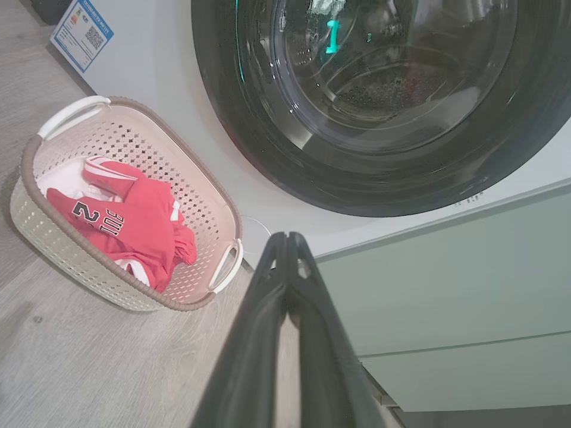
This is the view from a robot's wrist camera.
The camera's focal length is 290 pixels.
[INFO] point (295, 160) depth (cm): 48
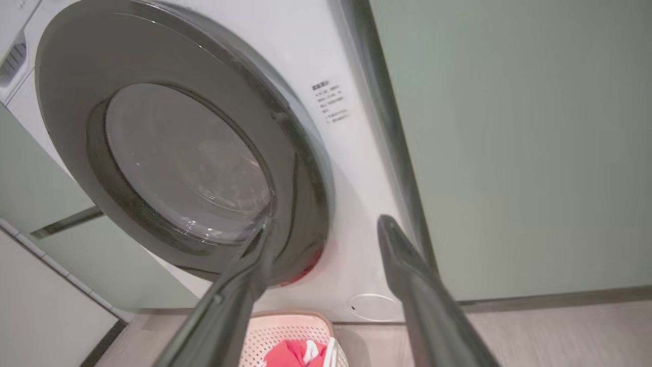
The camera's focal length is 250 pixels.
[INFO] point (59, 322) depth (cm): 88
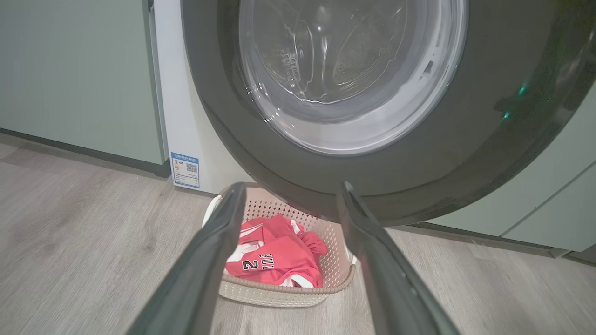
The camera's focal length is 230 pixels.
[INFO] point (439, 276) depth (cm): 69
